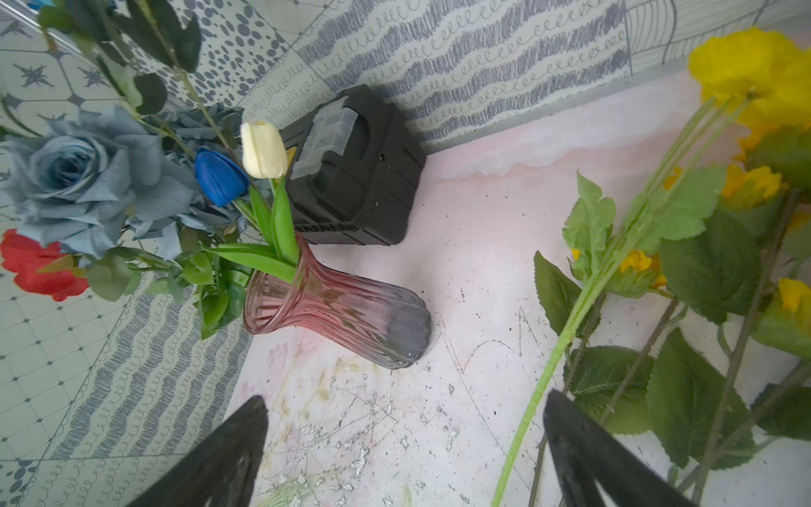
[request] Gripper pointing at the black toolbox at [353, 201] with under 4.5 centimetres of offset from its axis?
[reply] no
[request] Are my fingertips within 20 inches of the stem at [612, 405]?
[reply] yes
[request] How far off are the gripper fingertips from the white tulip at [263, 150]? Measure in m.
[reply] Something like 0.216 metres.
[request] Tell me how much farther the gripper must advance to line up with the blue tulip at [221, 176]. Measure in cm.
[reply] 17.0 centimetres ahead.
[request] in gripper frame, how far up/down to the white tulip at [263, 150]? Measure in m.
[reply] The gripper should go 0.051 metres up.
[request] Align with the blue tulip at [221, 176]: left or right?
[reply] From what I can see, left.
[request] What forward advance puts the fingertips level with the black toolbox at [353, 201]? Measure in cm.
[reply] 33.5 centimetres from the fingertips.
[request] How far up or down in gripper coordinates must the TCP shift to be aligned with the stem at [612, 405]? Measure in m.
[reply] Go 0.117 metres down.
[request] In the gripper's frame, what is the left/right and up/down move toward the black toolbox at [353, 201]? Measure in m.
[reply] Shift 0.074 metres left and 0.041 metres down.
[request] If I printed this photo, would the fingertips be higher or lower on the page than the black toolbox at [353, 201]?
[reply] The fingertips are lower in the photo.
